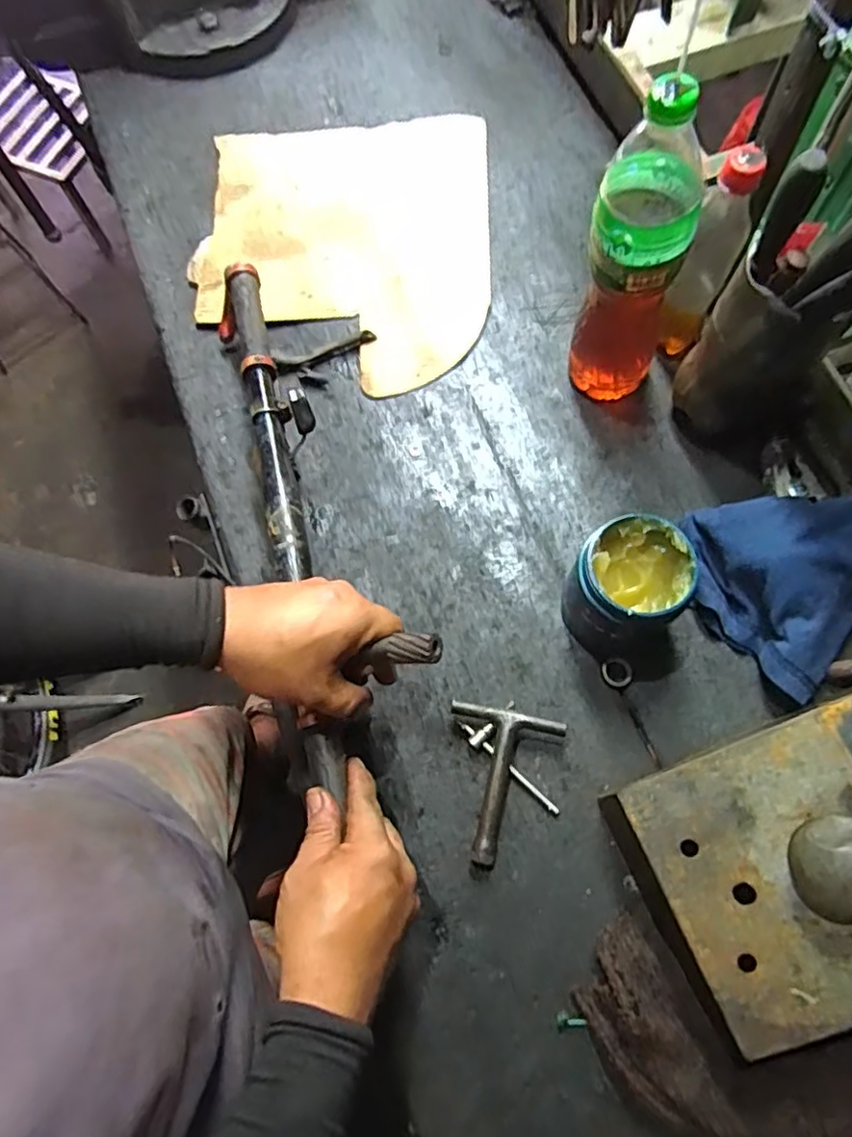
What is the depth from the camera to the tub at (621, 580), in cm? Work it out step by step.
Edges: (629, 514), (629, 660)
Physical span parallel to the image plane ≈ 12.3 cm
Span in the image = 660 - 514 = 146 px
Focal length ≈ 640 px
Depth = focal length * physical span / span in the image = 640 * 12.3 / 146 = 53.9 cm
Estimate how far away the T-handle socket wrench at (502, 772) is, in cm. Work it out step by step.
Edges: (462, 700), (487, 873)
Physical span parallel to the image plane ≈ 14.5 cm
Span in the image = sqrt((487 - 462)^2 + (873 - 700)^2) = 175 px
Depth = focal length * physical span / span in the image = 640 * 14.5 / 175 = 53.0 cm
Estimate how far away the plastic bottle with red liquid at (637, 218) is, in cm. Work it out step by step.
Edges: (686, 74), (591, 402)
Physical span parallel to the image plane ≈ 28.6 cm
Span in the image = sqrt((686 - 591)^2 + (402 - 74)^2) = 341 px
Depth = focal length * physical span / span in the image = 640 * 28.6 / 341 = 53.7 cm
